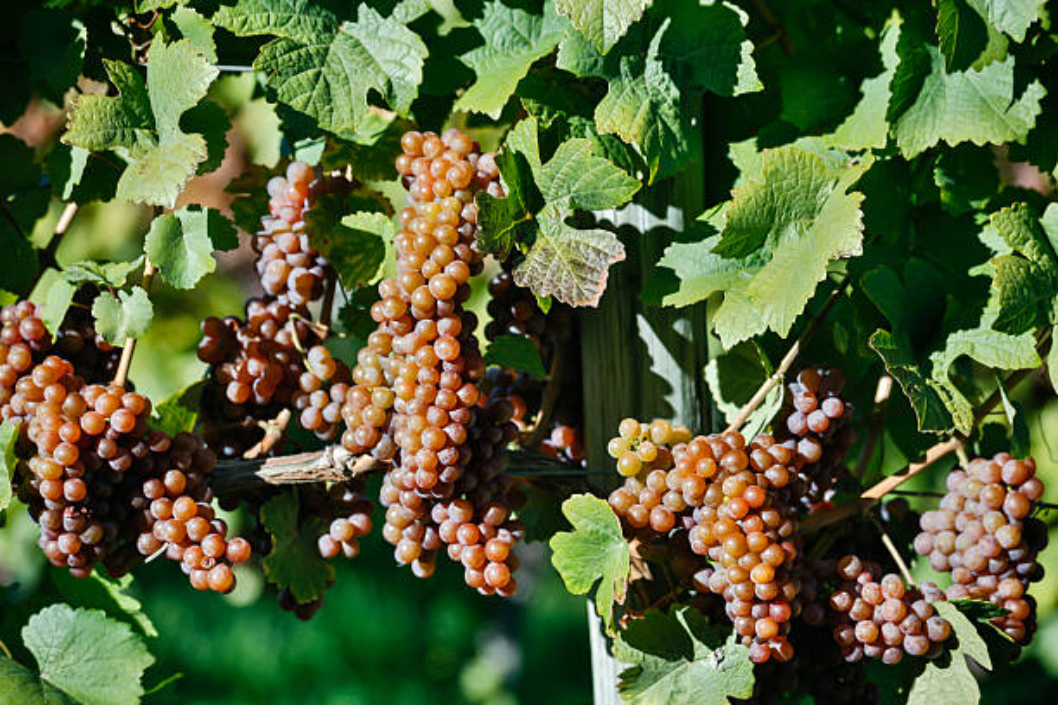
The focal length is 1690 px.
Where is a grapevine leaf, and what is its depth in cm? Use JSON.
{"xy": [775, 242], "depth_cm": 78.4}
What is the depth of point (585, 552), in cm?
77.1
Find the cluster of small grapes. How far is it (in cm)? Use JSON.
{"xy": [436, 379], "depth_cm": 75.5}
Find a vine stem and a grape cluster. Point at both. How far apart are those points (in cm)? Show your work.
Vine stem: at (787, 360), depth ≈ 79.4 cm
Grape cluster: at (720, 519), depth ≈ 76.6 cm
Gap in the image plane ≈ 8.0 cm
Depth gap = 79.4 - 76.6 = 2.8 cm
Total distance = sqrt(gap in the image plane^2 + depth gap^2) = sqrt(8.0^2 + 2.8^2) = 8.5 cm
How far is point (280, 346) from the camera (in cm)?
84.5
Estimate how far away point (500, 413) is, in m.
0.779
